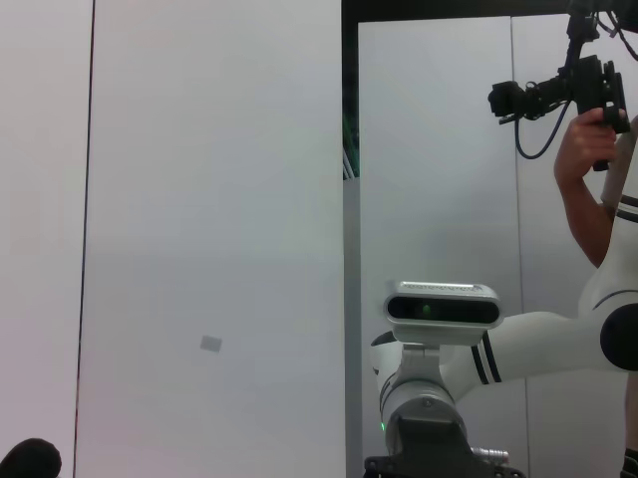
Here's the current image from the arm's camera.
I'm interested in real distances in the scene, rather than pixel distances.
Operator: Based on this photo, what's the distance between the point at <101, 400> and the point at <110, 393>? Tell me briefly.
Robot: Roughly 1.5 centimetres in a straight line.
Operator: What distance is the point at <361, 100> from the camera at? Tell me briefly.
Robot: The point at <361, 100> sits about 147.5 centimetres away.
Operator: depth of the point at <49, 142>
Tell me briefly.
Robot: 84.4 centimetres or so.
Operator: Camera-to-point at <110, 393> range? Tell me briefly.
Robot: Roughly 85.6 centimetres from the viewpoint.
